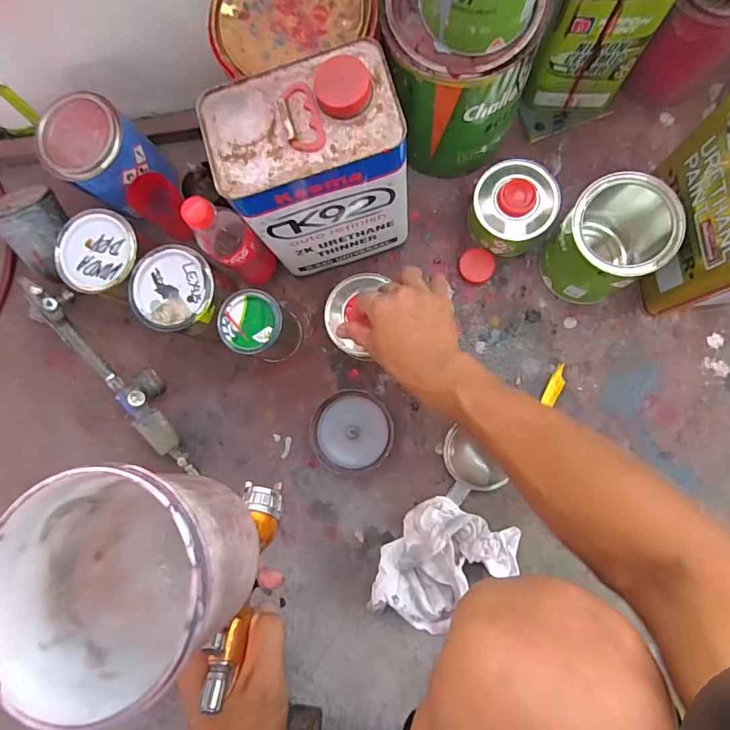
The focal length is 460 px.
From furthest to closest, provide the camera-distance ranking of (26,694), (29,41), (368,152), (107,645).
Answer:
(29,41) > (368,152) > (107,645) > (26,694)

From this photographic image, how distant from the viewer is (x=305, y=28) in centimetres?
45.9

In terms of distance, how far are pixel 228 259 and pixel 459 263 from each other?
294mm

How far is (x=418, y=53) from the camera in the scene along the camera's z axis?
457 mm

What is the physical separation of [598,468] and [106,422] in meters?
0.632

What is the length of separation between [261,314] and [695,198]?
47.5 cm

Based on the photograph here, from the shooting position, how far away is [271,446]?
623 mm

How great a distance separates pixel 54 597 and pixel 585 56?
0.692m

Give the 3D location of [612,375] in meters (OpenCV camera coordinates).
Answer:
(0.314, 0.013, 0.588)

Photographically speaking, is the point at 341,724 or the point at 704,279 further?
the point at 341,724

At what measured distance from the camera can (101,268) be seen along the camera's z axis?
0.563 metres

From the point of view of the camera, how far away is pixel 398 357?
0.439 m

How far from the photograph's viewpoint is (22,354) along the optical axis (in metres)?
0.667

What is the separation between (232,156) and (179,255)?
0.188 metres

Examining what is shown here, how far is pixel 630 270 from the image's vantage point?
492 mm

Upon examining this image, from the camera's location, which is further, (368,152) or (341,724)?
(341,724)

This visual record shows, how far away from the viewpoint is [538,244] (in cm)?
60.7

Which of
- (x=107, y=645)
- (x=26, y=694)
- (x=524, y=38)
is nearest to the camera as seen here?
(x=26, y=694)

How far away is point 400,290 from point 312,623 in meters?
0.439

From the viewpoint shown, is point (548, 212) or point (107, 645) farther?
point (548, 212)

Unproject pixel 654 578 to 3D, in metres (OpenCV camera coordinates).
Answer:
(0.165, 0.121, 0.264)

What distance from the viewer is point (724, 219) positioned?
0.429 metres

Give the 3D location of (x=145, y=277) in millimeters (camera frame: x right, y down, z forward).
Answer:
(-260, -104, 549)
